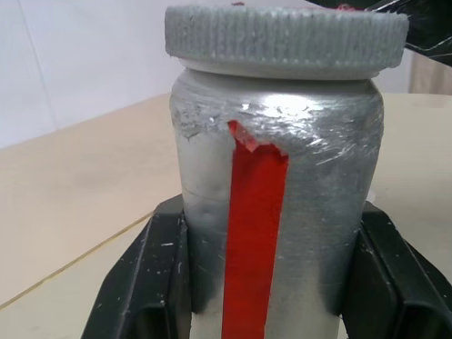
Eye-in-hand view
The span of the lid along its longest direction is 1.6 inches.
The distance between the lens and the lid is 2.2 inches.
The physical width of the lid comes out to 0.4 inches.
